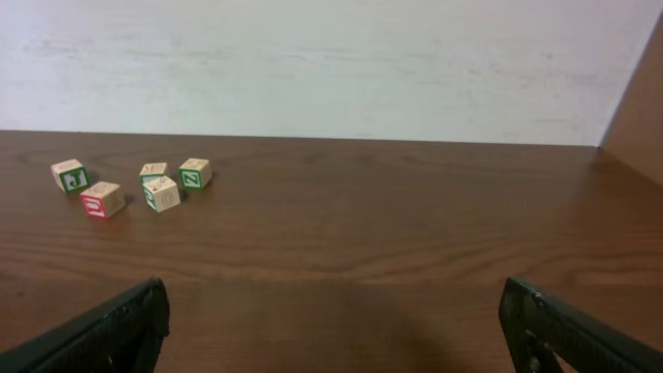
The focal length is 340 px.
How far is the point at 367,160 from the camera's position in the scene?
0.550 metres

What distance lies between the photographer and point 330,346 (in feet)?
0.869

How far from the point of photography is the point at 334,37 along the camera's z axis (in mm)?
538

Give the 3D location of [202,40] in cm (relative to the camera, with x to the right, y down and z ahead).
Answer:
(-19.6, -22.4, 51.9)

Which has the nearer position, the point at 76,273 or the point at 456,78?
the point at 76,273

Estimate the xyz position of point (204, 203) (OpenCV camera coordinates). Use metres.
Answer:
(-0.157, 0.024, 0.427)

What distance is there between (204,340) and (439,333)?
7.53 inches

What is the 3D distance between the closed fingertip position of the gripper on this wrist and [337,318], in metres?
0.208

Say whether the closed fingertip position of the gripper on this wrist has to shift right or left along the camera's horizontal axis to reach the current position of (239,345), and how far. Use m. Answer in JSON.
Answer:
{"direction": "left", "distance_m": 0.069}

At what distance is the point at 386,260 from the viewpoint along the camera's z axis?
351mm

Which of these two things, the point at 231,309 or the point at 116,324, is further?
the point at 231,309

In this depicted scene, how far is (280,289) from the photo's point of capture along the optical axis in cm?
31.2

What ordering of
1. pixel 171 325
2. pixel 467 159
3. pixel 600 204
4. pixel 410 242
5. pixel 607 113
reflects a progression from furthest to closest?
pixel 607 113 → pixel 467 159 → pixel 600 204 → pixel 410 242 → pixel 171 325

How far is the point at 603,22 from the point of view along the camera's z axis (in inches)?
21.35

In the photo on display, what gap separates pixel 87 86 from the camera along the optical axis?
1.812 ft

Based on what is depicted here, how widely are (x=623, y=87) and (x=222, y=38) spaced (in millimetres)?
696

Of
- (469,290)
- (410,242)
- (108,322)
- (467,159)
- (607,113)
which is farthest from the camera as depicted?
(607,113)

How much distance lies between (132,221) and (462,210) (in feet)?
1.330

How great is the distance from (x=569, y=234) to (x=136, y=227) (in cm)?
50.8

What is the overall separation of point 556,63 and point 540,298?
0.643 metres

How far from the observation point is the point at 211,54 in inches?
20.87

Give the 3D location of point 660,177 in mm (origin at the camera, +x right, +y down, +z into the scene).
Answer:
(522, -12, 524)

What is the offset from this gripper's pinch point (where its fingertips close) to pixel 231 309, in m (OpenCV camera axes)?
(-0.084, 0.073, 0.197)

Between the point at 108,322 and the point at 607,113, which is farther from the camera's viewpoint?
the point at 607,113

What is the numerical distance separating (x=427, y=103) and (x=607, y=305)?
15.58 inches

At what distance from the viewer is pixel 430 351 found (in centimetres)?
26.4

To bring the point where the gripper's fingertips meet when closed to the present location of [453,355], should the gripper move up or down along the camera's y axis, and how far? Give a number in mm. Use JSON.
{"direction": "down", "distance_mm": 99}
